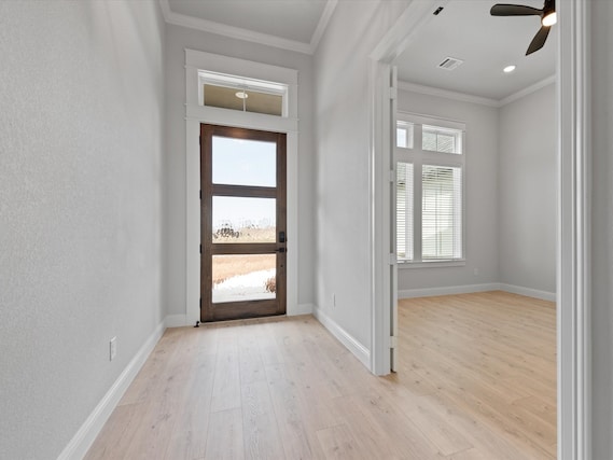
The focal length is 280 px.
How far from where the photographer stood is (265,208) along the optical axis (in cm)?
355

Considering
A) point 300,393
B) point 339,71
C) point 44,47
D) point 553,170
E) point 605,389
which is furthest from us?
point 553,170

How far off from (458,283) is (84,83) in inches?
211

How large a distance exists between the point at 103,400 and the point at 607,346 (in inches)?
90.4

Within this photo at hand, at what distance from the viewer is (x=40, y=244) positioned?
3.73 ft

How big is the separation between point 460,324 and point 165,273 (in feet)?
11.3

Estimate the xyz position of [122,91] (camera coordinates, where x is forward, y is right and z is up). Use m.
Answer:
(1.95, -1.24, 0.94)

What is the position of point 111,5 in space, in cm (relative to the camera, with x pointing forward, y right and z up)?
(178, -120, 139)

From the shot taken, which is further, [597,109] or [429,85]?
[429,85]

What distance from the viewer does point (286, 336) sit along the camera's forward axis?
9.46 feet

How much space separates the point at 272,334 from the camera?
2.95 m

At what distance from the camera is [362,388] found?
1900 millimetres

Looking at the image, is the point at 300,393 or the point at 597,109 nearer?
the point at 597,109

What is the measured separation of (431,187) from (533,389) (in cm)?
349

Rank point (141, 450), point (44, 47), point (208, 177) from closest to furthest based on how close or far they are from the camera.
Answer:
point (44, 47) < point (141, 450) < point (208, 177)

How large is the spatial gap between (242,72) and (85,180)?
2.62 meters

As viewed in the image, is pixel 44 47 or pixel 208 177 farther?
pixel 208 177

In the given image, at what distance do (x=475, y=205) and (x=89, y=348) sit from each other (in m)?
5.49

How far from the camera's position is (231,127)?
11.3 ft

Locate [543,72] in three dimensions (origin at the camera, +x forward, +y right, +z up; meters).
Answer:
(4.07, 3.64, 2.41)

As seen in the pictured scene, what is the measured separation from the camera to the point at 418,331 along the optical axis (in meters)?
3.01

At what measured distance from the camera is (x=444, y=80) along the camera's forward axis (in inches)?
173

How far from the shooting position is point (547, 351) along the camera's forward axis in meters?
2.40
